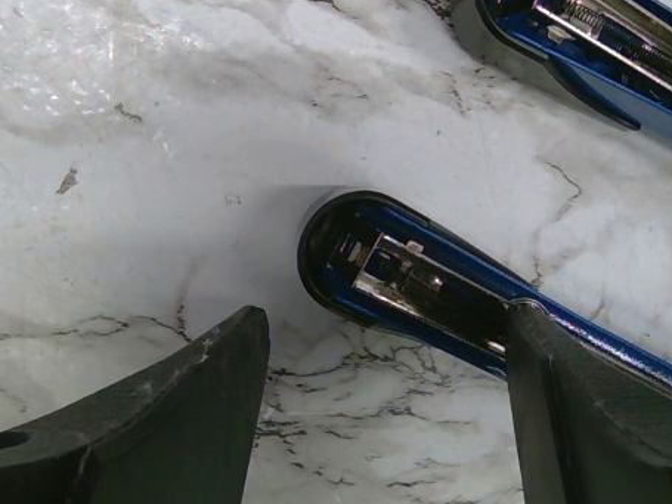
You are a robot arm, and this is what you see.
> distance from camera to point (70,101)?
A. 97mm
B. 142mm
B
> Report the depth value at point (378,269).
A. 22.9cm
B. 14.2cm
B
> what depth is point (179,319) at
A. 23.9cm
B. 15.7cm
B
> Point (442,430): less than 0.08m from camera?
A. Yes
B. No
B
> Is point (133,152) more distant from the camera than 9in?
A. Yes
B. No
B
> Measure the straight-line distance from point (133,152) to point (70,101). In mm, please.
16mm
